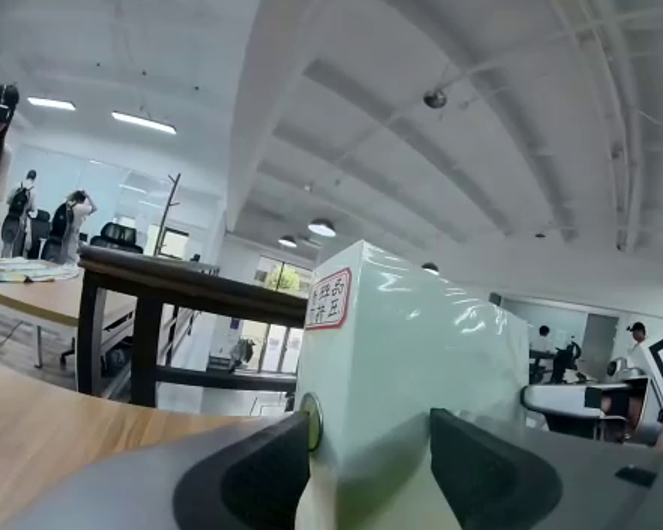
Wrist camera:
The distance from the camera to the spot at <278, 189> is 20.7 feet.
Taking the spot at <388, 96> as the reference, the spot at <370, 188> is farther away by 7.5 feet.
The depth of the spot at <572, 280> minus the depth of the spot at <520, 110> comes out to 4.9 feet.
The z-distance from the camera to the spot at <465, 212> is 16.0 feet.
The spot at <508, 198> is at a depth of 12.2 feet.
